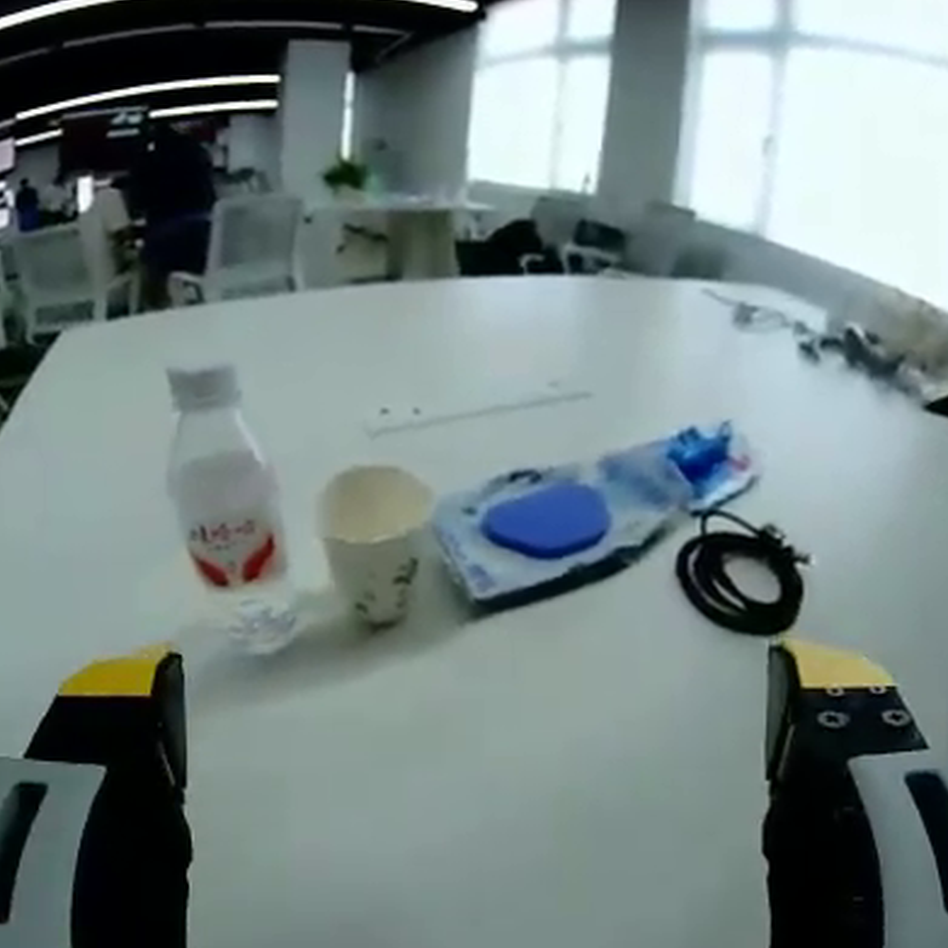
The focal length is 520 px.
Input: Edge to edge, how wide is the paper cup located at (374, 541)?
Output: 55 mm
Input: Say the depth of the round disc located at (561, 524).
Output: 384 mm
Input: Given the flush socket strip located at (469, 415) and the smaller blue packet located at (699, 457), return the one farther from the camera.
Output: the flush socket strip
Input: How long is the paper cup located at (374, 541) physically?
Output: 95 mm
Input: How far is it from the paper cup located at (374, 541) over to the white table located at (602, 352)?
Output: 616 mm
